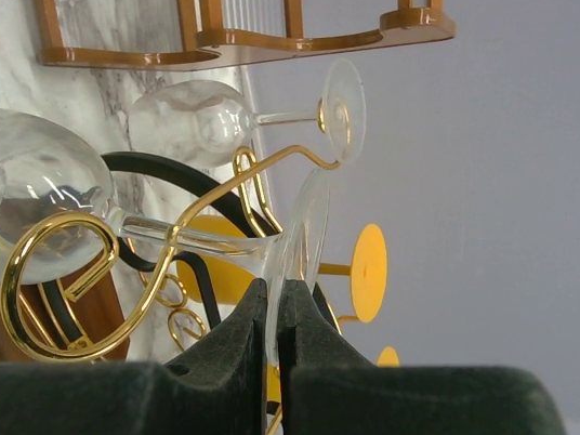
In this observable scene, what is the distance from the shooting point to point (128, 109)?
44.8 centimetres

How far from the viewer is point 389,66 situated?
546mm

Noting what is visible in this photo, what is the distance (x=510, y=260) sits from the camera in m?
0.569

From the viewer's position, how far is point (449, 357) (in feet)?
2.221

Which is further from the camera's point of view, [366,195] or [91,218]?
[366,195]

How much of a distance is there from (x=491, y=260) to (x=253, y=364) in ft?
1.911

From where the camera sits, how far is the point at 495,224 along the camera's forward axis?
1.839 feet

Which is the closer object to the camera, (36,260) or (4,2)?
(36,260)

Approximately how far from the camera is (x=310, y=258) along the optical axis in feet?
0.514

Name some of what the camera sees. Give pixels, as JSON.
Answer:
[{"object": "wine glass rack", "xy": [154, 285]}]

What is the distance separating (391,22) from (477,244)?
387 millimetres

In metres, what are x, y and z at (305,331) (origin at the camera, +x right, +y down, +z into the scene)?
(0.003, 0.025, 0.093)

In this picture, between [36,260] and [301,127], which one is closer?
[36,260]

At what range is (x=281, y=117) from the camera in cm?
31.3

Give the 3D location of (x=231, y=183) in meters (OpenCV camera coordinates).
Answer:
(-0.027, -0.016, 0.199)

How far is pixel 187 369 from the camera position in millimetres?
71

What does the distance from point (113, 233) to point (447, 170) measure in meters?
0.493

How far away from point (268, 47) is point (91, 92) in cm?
18.2
